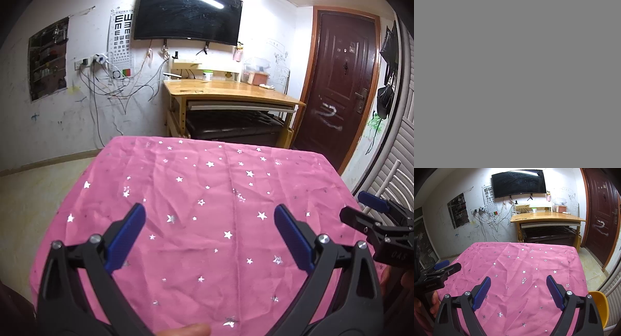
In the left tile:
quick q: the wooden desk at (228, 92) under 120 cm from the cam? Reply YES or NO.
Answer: YES
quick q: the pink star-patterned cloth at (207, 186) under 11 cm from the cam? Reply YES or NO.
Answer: NO
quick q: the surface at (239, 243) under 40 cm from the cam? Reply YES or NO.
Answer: YES
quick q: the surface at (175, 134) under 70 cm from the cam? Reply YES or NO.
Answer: NO
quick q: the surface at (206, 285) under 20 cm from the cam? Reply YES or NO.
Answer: YES
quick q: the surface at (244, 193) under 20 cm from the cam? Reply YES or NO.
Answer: NO
